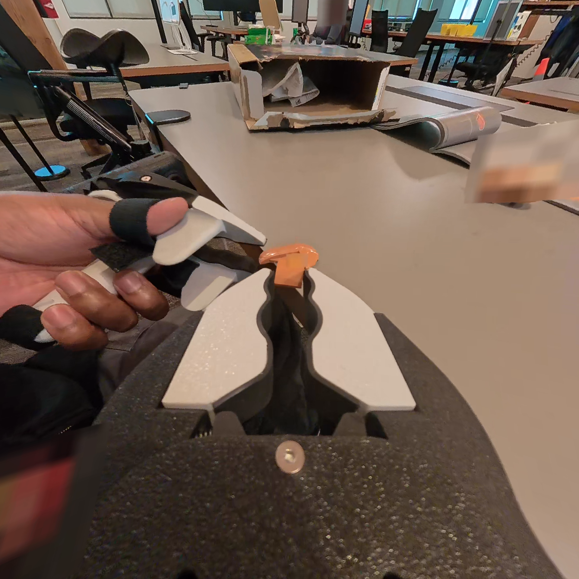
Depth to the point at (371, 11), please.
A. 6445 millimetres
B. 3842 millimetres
B

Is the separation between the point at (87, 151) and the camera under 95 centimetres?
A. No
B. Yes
A

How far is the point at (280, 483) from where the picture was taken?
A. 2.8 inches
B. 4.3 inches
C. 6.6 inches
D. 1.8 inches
D

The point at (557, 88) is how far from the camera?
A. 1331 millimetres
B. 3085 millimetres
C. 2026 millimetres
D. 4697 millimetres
A

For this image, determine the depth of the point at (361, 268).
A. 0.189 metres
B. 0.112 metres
A

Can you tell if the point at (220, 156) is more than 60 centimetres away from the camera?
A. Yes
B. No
B

